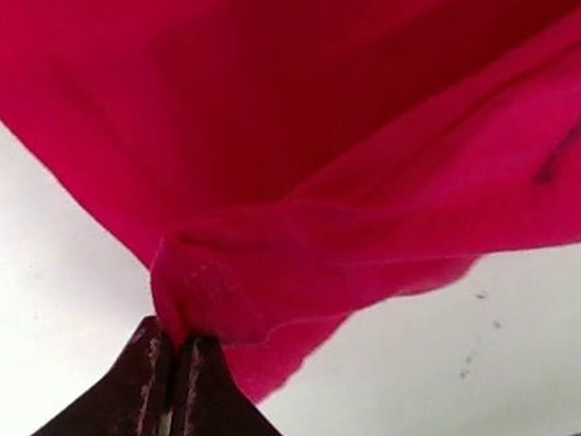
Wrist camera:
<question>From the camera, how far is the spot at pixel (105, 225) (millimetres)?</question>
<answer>199 millimetres, roughly.</answer>
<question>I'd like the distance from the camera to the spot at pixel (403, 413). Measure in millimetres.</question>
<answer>Close to 263 millimetres.</answer>
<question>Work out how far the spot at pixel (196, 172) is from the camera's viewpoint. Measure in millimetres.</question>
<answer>The depth is 187 millimetres.</answer>
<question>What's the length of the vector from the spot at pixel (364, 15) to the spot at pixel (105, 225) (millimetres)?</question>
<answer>Approximately 91 millimetres.</answer>
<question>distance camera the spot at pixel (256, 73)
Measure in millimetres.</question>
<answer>The spot at pixel (256, 73) sits about 176 millimetres away.</answer>
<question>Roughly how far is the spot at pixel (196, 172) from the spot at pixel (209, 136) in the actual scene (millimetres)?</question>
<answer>I'd say 10 millimetres.</answer>
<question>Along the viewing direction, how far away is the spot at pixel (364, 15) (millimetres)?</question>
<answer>172 millimetres from the camera.</answer>
